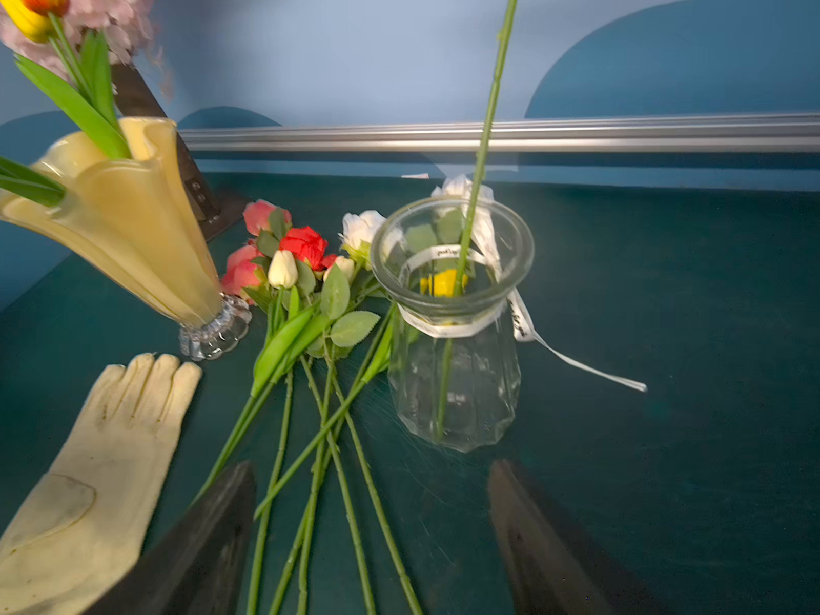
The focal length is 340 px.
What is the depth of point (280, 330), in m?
0.372
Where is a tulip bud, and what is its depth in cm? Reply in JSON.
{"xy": [284, 274], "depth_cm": 41.5}
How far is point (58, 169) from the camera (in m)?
0.324
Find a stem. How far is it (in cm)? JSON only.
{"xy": [287, 408], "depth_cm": 36.0}
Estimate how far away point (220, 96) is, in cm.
66.2
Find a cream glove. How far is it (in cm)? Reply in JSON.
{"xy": [68, 547], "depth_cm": 30.4}
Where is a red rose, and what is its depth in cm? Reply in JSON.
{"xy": [304, 242], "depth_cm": 45.9}
